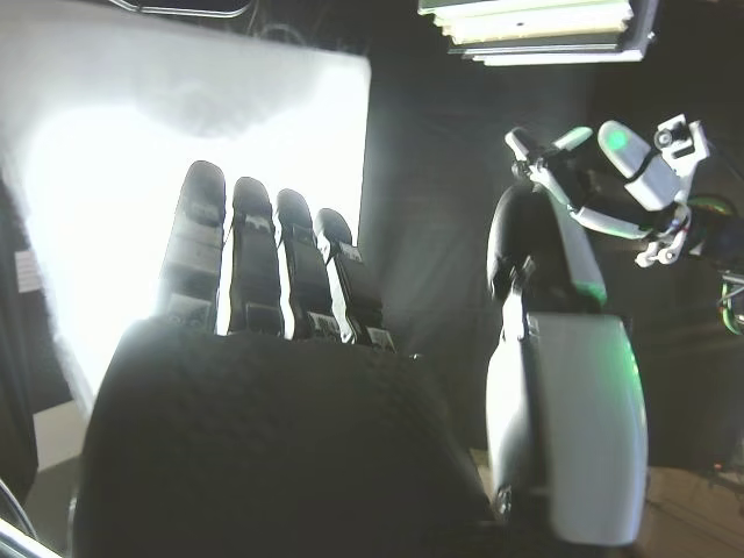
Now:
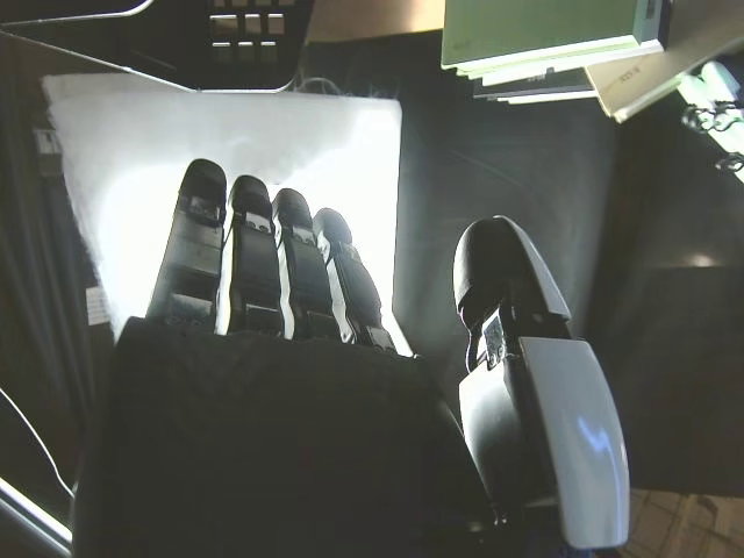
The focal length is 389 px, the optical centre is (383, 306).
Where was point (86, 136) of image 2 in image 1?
[6, 68]
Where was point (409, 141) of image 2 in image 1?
[377, 104]
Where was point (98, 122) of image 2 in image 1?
[20, 52]
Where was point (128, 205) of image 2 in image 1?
[60, 152]
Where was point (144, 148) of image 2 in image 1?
[78, 86]
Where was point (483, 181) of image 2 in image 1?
[451, 151]
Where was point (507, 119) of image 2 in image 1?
[478, 84]
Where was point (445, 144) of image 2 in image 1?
[414, 109]
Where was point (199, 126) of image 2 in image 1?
[143, 65]
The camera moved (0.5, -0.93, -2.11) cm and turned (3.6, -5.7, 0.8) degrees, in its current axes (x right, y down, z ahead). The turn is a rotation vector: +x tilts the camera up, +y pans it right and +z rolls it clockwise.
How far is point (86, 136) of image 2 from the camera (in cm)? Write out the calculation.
In image 1: (6, 68)
Lens distortion: too large to triangulate
Depth by eye ≈ 40.5 cm
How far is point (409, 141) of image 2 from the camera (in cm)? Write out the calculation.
In image 1: (377, 104)
Lens distortion: small
Without the rotation = (377, 104) rotated by (-3.6, 5.7, -0.8) degrees = (413, 133)
Parallax in y = 133 - 141 = -8 px, too small to triangulate
Depth by eye ≈ 87.4 cm
